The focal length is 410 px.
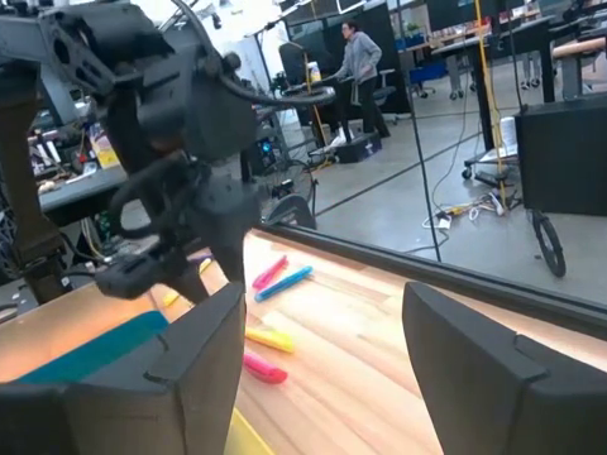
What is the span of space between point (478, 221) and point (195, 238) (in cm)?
222.7

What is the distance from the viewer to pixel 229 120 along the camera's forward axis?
0.934ft

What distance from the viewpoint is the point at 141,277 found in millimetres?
309

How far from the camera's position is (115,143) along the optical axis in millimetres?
318

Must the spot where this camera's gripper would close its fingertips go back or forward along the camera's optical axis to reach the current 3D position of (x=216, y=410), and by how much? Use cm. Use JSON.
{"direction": "back", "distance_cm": 3.4}

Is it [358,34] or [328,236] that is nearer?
[328,236]

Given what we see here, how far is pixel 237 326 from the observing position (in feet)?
0.290

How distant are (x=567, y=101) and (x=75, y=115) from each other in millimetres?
2223

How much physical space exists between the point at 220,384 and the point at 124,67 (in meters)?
0.291

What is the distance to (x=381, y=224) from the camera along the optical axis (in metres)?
2.747

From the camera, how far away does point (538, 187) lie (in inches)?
84.84

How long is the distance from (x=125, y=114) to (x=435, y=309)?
11.58 inches

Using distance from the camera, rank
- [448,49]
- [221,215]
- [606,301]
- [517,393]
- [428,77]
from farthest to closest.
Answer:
[428,77] > [448,49] > [606,301] > [221,215] > [517,393]

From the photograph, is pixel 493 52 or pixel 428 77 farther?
pixel 428 77

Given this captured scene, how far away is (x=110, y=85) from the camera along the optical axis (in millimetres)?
284

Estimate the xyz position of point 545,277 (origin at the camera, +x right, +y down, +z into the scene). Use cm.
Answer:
(97.6, 20.2, 167.7)

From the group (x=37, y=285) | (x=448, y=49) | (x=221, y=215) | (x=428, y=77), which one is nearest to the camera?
(x=221, y=215)

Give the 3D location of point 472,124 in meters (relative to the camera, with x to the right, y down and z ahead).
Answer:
(1.635, -1.001, 4.029)

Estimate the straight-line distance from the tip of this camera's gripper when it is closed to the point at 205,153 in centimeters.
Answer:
19.2

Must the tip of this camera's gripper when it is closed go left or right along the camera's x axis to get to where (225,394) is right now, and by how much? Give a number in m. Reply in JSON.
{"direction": "left", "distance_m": 0.022}

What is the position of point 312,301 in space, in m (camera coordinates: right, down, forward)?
(0.011, 0.089, 0.490)

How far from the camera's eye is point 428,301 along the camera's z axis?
0.303ft

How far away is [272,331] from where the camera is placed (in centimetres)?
43.4

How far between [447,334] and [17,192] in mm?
624

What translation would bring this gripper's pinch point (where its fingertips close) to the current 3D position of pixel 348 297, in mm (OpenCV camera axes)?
(45, 62, 368)

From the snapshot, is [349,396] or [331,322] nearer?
[349,396]

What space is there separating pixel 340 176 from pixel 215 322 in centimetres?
410.6
